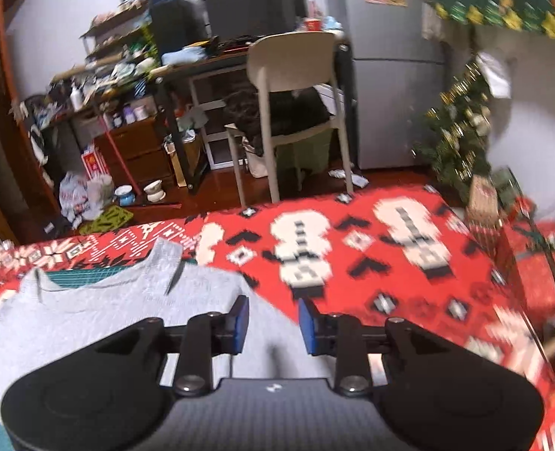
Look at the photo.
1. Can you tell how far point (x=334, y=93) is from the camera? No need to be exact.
Roughly 0.9 meters
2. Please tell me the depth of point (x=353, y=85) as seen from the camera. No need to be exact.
Roughly 1.2 meters
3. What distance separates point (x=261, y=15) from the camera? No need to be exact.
Roughly 1.4 meters
